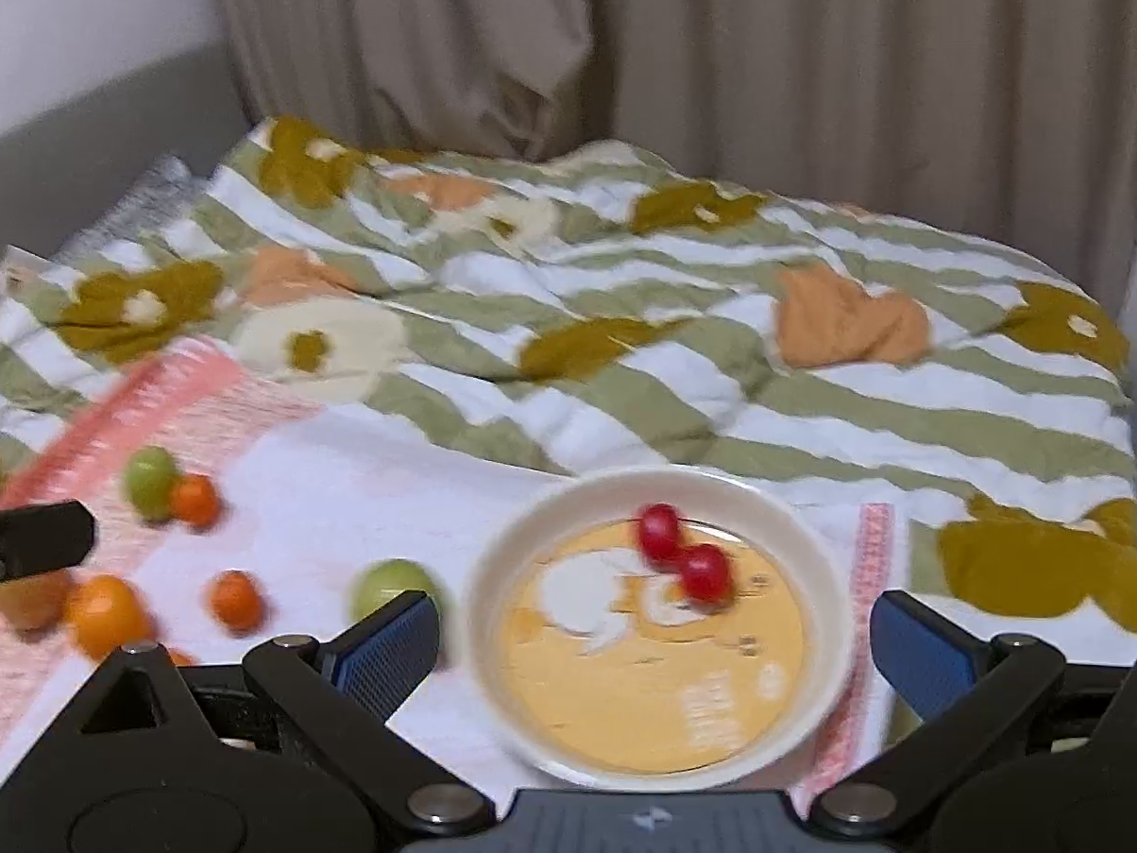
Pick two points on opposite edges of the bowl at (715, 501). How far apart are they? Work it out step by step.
Physical size ≈ 19.4 cm
Opposite edges: (459, 635), (853, 624)
Apparent size = √((853 - 459)² + (635 - 624)²) = 394 px
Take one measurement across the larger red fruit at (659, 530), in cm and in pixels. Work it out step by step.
Physical size ≈ 3.6 cm
Opposite edges: (659, 503), (659, 568)
Apparent size = 568 - 503 = 65 px
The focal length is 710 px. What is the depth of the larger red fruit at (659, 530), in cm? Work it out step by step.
Distance from the camera = focal length × physical size / apparent size = 710 × 3.6 / 65 = 39.3 cm
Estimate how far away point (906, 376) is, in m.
0.841
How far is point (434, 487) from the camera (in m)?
0.452
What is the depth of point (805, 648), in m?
0.348
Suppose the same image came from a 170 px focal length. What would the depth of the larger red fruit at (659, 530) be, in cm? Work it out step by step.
Distance from the camera = focal length × physical size / apparent size = 170 × 3.6 / 65 = 9.4 cm
